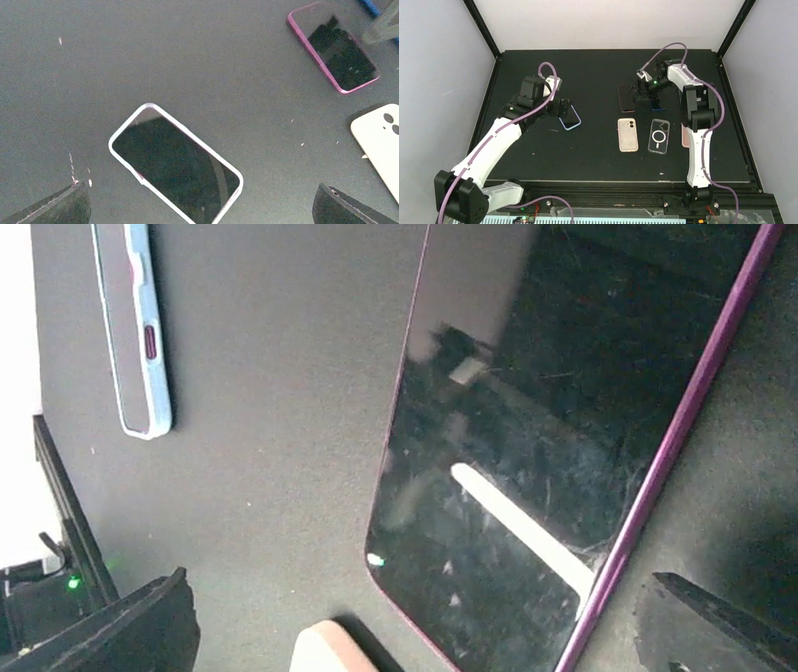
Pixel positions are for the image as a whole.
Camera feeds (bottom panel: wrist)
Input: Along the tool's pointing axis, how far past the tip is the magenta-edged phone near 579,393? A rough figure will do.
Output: 3 cm in the pointing direction.
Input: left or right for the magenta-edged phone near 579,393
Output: Looks like right.
